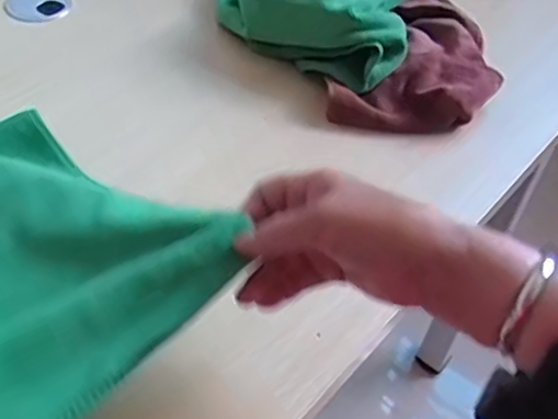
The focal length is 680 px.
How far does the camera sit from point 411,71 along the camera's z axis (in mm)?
643

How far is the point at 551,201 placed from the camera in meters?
1.788

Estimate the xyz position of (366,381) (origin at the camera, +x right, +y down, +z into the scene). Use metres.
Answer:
(0.148, 0.290, 1.177)

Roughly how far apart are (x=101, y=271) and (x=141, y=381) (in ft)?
0.316

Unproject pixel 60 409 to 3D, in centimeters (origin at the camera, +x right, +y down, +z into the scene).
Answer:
(-11.0, 10.0, 34.6)

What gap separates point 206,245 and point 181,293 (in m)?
0.031

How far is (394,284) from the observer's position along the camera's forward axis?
0.365 m

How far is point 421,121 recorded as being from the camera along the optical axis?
2.019 feet

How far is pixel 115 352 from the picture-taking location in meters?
0.364

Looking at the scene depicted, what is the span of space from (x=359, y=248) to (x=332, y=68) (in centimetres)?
32.0

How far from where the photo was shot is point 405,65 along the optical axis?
0.647 m

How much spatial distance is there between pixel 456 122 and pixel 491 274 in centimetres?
32.3

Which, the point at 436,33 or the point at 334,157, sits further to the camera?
the point at 436,33

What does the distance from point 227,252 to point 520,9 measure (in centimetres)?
107.3

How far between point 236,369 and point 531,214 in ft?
5.063

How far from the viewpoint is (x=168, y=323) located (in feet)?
1.221

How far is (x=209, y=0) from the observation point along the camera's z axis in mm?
757

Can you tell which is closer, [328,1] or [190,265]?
[190,265]

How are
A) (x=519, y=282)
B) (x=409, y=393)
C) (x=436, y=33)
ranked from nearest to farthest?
(x=519, y=282) → (x=436, y=33) → (x=409, y=393)

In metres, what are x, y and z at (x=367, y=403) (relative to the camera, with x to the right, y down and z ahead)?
(0.150, 0.328, 1.184)

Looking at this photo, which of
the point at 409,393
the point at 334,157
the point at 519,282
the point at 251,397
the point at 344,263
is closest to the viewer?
the point at 519,282

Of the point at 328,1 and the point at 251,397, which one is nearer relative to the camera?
the point at 251,397

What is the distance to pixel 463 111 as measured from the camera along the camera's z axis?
621 millimetres
